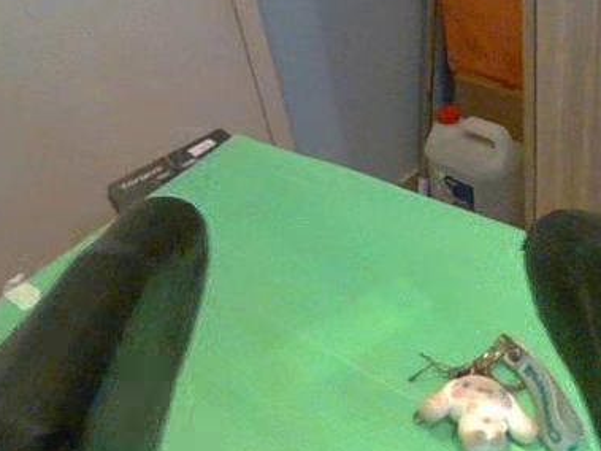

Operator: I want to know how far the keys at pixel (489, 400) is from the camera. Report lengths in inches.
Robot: 12.7 inches
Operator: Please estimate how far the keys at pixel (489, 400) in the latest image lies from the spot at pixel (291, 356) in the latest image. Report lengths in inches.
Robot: 4.9 inches
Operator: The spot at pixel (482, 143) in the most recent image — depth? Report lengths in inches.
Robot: 42.2 inches
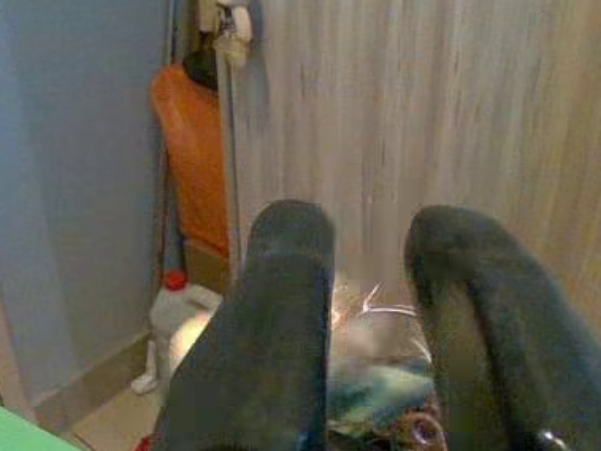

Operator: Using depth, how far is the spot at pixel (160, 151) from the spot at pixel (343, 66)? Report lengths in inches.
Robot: 22.5 inches
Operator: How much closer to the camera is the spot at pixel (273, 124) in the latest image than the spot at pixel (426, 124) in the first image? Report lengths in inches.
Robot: 15.6 inches
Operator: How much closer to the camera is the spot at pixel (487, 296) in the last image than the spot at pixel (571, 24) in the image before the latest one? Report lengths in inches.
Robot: 28.3 inches
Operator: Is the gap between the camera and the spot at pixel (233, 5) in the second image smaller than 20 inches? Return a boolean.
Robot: false
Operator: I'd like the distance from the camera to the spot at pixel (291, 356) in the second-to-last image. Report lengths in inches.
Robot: 15.7 inches
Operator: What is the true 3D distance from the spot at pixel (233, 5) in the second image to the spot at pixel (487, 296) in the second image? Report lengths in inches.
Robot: 29.7 inches
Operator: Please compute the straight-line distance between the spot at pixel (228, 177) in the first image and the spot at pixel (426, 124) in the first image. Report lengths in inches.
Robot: 28.8 inches
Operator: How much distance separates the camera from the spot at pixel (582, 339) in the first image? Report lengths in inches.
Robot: 3.4 inches
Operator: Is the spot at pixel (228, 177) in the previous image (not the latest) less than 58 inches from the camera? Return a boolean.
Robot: true
